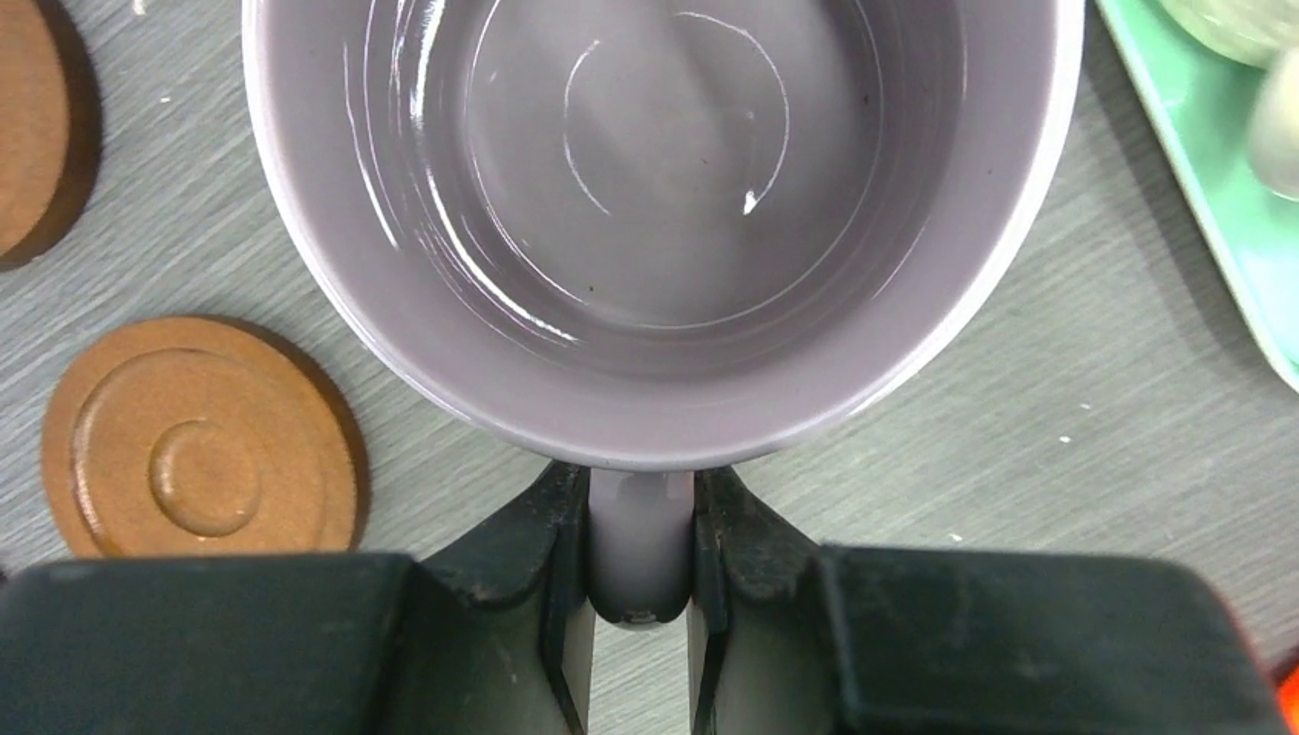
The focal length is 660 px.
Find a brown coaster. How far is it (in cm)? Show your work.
Position in the image: (204, 455)
Opposite edges: (43, 439), (355, 432)
Apparent size = √((355 - 43)² + (439 - 432)²) = 312 px
Actual size ≈ 10.7 cm
Depth = focal length · actual size / apparent size = 660 · 10.7 / 312 = 22.6 cm
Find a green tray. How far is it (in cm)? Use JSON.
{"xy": [1197, 88], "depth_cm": 18.1}
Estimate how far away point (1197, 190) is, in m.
0.171
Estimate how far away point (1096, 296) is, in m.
0.195
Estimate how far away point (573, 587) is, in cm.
8.8
